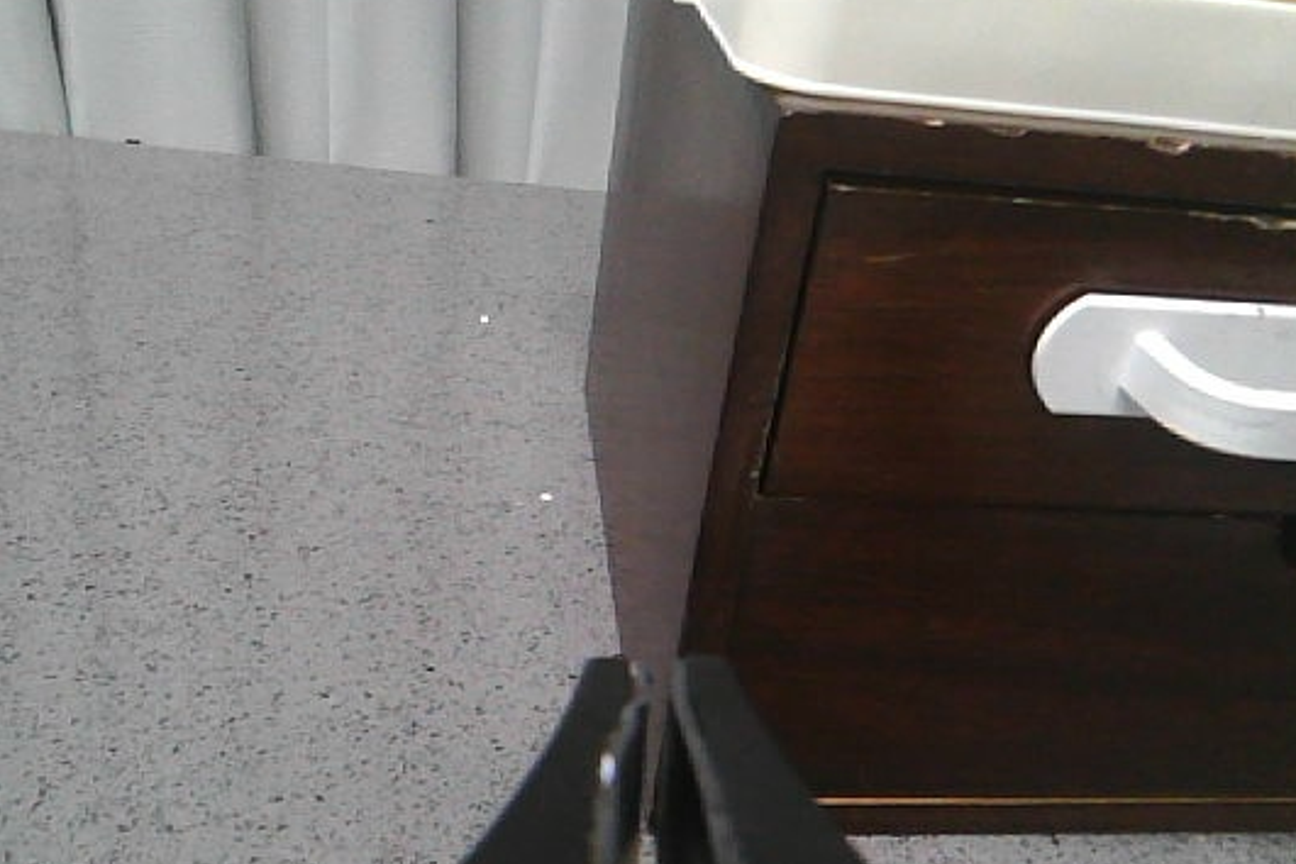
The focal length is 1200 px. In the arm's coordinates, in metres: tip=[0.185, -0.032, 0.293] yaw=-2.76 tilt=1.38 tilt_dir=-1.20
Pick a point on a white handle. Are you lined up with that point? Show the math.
White handle: pixel (1238, 377)
Where the gripper would land if it went straight down: below the image
Error right in the image ≈ 0.134 m
Error up in the image ≈ 0.152 m
Image right, in the arm's axes = (cos(yaw), sin(yaw)) = (cos(-2.76), sin(-2.76)) = (-0.928, -0.372)
Image up, in the arm's axes = (-sin(yaw), cos(yaw)) = (0.372, -0.928)
Move = error right × image right + error up × image up = 0.134 × (-0.928, -0.372) + 0.152 × (0.372, -0.928) = (-0.068, -0.191) m
New position = tip + move = (0.185, -0.032) + (-0.068, -0.191) = (0.117, -0.223) m
Distance to move = √((-0.068)² + (-0.191)²) = 0.203 m
Lined up (within 0.02 m)? 0.203 ≥ 0.02, so no
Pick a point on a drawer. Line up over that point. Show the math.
Drawer: pixel (936, 286)
Where the gripper would land if it went straight down: below the image
Error right in the image ≈ 0.063 m
Error up in the image ≈ 0.156 m
Image right, in the arm's axes = (cos(yaw), sin(yaw)) = (cos(-2.76), sin(-2.76)) = (-0.928, -0.372)
Image up, in the arm's axes = (-sin(yaw), cos(yaw)) = (0.372, -0.928)
Move = error right × image right + error up × image up = 0.063 × (-0.928, -0.372) + 0.156 × (0.372, -0.928) = (0.000, -0.168) m
New position = tip + move = (0.185, -0.032) + (0.000, -0.168) = (0.185, -0.200) m
Distance to move = √(0.000² + (-0.168)²) = 0.168 m
Lined up before the move (within 0.02 m)? 0.168 ≥ 0.02, so no
